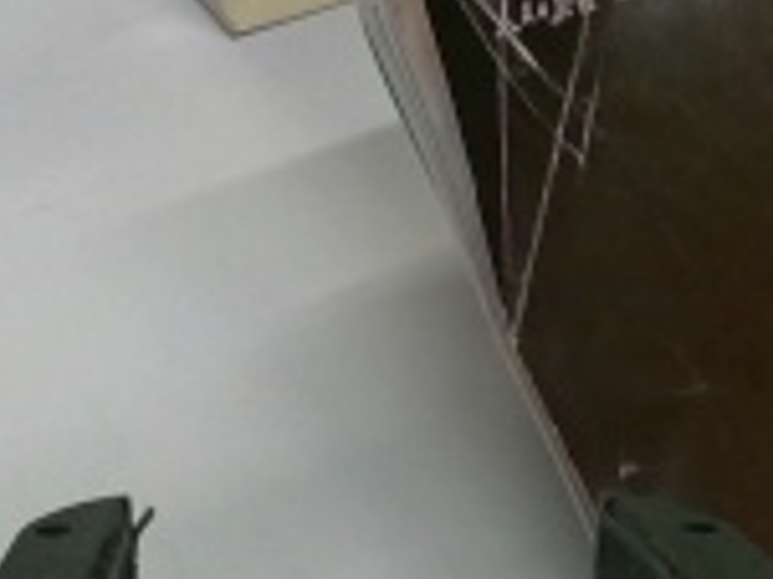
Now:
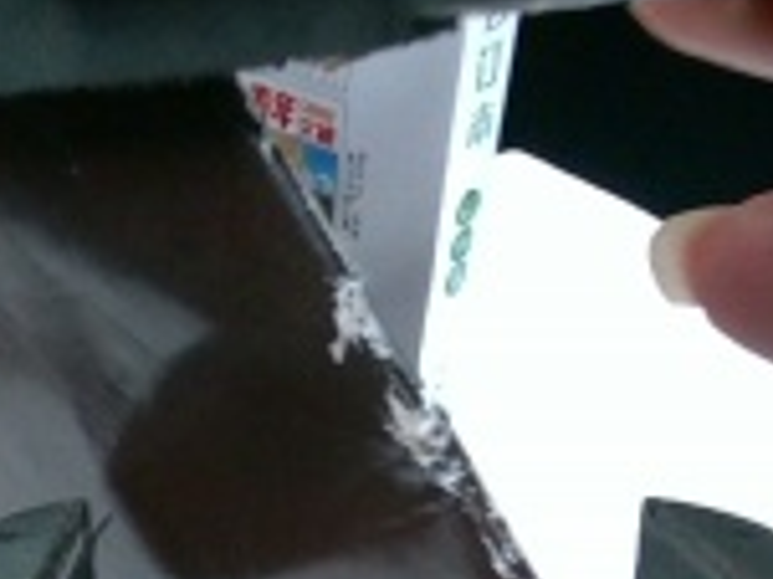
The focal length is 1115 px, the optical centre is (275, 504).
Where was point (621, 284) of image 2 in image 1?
out of view
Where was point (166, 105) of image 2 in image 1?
out of view
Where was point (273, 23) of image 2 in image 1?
moved
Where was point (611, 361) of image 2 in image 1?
out of view
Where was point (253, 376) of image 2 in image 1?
out of view
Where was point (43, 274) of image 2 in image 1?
out of view
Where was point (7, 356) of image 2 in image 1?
out of view
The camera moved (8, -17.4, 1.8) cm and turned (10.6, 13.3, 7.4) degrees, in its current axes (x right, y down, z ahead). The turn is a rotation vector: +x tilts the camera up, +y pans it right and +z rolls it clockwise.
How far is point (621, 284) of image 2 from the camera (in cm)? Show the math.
Same point in image 1: out of view, so can't triangulate
Depth by eye ≈ 48.0 cm
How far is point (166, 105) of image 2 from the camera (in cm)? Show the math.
Same point in image 1: out of view, so can't triangulate
Depth by eye ≈ 7.3 cm
